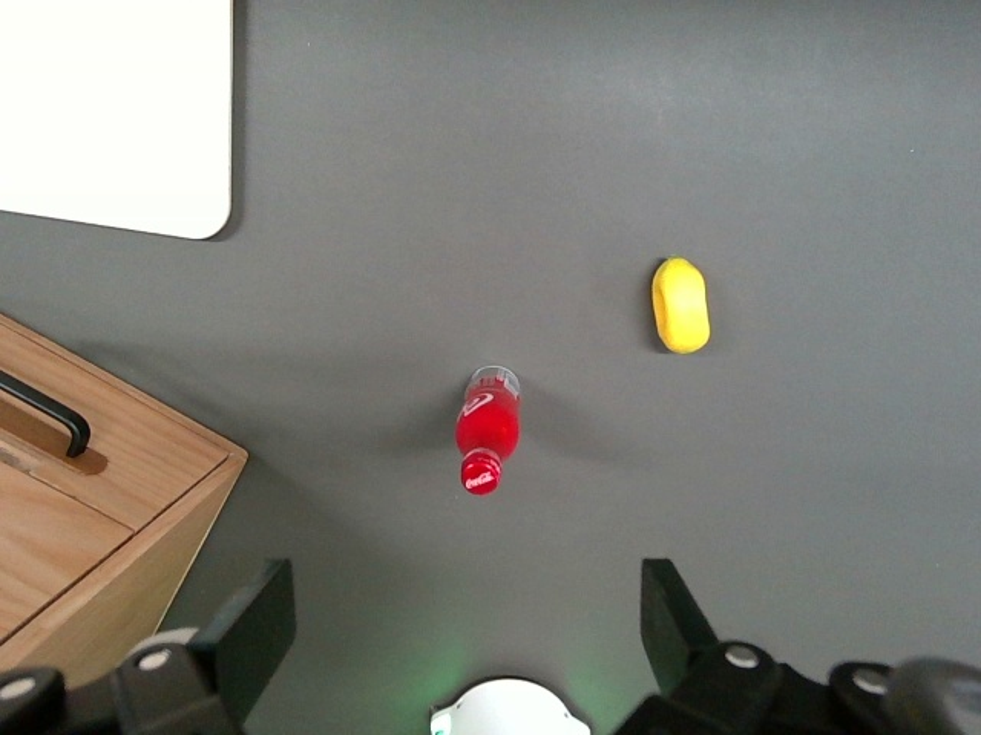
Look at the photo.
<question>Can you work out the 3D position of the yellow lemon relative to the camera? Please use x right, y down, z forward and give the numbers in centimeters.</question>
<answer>[15.7, -5.2, 50.5]</answer>
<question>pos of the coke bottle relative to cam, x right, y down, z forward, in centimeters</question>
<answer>[-0.7, 4.7, 44.5]</answer>
